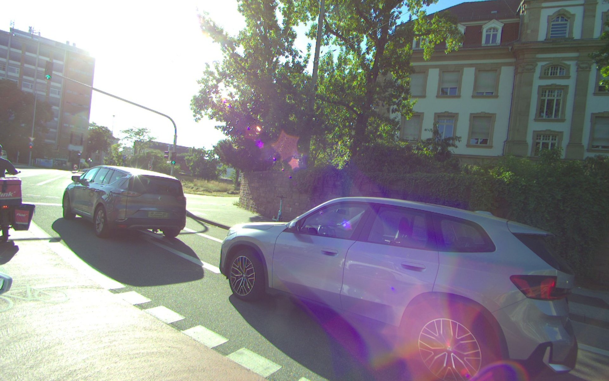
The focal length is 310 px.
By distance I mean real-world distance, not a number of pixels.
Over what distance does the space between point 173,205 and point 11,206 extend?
288 centimetres

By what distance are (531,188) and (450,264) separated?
705 centimetres

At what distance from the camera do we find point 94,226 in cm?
865

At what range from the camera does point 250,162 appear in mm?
19906

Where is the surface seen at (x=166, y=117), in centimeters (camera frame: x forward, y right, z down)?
(1959, -872, -491)

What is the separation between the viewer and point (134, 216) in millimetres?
6940

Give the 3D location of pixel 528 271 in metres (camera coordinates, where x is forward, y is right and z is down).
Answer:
(2.62, 1.87, 0.59)

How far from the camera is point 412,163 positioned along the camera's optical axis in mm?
11686

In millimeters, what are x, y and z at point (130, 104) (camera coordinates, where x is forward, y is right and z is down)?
(17695, -9894, -5120)

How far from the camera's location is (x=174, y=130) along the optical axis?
20041 mm

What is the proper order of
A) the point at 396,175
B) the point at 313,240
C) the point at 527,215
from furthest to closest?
the point at 396,175, the point at 527,215, the point at 313,240

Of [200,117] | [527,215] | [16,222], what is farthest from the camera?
[200,117]

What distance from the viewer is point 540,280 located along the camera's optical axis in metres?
2.58

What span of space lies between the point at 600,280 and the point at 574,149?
75.8ft

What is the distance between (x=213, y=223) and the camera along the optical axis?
12.5m

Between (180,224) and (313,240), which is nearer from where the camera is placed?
(313,240)

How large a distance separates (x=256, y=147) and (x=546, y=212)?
14.0m

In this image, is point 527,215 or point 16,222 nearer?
point 16,222

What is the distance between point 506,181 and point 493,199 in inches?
22.4

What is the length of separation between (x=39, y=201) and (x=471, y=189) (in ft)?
51.6

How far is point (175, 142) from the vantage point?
66.5 ft

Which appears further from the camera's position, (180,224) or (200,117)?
(200,117)

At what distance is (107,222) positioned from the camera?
6.98m
